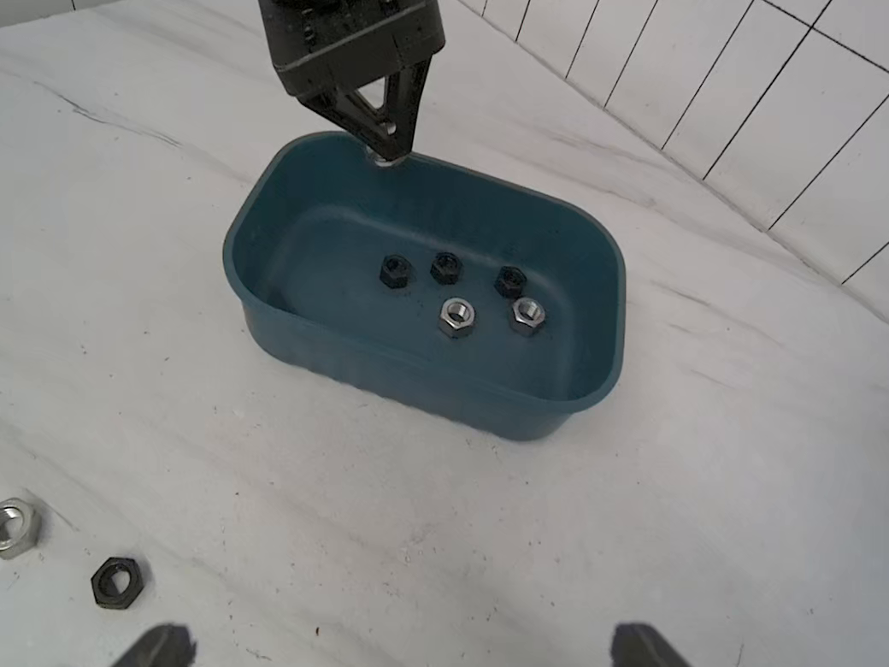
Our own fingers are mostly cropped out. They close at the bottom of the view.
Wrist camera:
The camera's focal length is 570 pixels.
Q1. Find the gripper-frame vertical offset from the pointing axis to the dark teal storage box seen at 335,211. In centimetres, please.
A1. Down by 4 centimetres

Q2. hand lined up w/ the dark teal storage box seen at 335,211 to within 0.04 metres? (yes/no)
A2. No

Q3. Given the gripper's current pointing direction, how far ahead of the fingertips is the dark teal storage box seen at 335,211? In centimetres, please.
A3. 38 centimetres

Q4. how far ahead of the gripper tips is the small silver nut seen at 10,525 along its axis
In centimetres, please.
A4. 16 centimetres

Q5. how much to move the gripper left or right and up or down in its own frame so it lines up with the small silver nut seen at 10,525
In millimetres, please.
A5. Left by 204 millimetres, then down by 130 millimetres

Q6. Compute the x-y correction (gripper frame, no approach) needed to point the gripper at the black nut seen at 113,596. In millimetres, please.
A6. Left by 142 millimetres, then down by 146 millimetres

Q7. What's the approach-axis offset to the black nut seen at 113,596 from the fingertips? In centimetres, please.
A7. 13 centimetres

